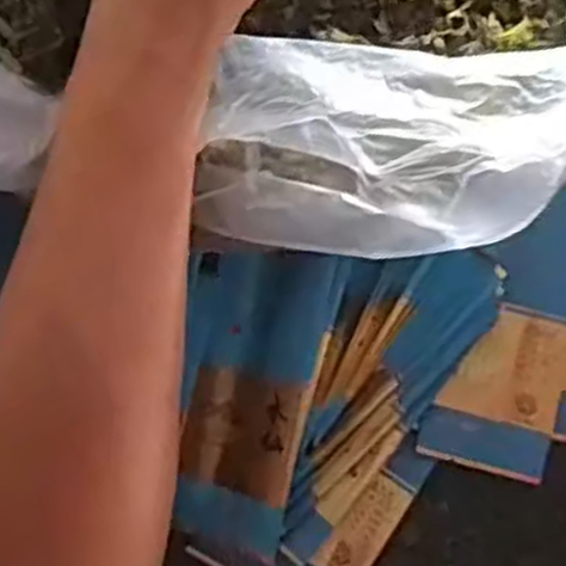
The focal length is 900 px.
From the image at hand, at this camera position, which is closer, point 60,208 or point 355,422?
point 60,208

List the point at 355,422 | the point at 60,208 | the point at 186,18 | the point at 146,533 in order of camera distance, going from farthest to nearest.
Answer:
the point at 355,422
the point at 146,533
the point at 60,208
the point at 186,18

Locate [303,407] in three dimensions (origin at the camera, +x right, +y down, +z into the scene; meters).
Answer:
(0.008, 0.049, 0.361)

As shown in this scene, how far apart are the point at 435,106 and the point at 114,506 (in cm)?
16.1

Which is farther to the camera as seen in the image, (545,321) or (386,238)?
(545,321)

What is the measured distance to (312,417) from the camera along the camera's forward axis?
0.36m

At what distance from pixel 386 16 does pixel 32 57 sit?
12.2 cm

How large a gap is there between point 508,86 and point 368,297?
132 mm

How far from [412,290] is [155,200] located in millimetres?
130

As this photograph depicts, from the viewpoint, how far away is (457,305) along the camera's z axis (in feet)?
1.23

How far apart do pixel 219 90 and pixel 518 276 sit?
0.17 m

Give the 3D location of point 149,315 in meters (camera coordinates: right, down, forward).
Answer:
(-0.043, 0.011, 0.290)

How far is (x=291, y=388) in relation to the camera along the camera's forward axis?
1.195 ft

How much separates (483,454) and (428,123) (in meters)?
0.18

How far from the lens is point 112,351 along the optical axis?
28.3 centimetres

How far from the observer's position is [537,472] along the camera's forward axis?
15.60 inches

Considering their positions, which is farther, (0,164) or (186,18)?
(0,164)

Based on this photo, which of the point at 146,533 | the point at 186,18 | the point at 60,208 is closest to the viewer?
the point at 186,18

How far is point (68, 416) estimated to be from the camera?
0.28 meters

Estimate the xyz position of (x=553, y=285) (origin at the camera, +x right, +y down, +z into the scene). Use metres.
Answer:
(0.118, 0.001, 0.399)

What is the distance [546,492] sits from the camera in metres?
0.40

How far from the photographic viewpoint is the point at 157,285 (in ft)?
0.95

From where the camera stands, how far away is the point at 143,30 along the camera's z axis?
0.839 ft
